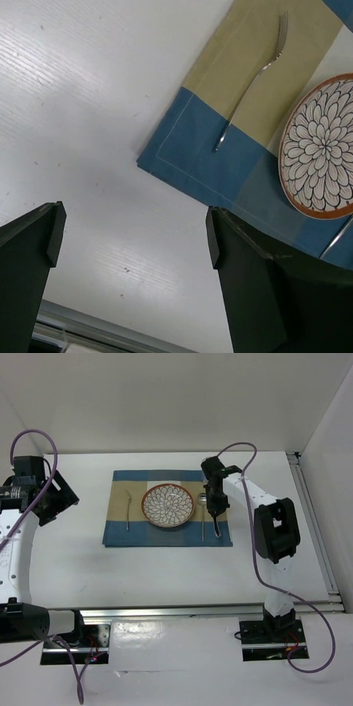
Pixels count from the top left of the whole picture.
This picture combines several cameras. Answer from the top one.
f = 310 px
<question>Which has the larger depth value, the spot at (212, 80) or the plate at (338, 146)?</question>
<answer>The plate at (338, 146) is more distant.</answer>
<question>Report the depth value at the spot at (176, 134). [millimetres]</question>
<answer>402 millimetres, roughly.</answer>
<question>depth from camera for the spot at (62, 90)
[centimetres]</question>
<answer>About 34.5 centimetres.</answer>
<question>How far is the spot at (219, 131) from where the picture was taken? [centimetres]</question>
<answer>Somewhere near 42.3 centimetres.</answer>
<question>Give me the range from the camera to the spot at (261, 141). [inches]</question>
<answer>Its depth is about 17.7 inches.</answer>
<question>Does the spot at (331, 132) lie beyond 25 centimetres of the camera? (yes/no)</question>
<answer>Yes.</answer>
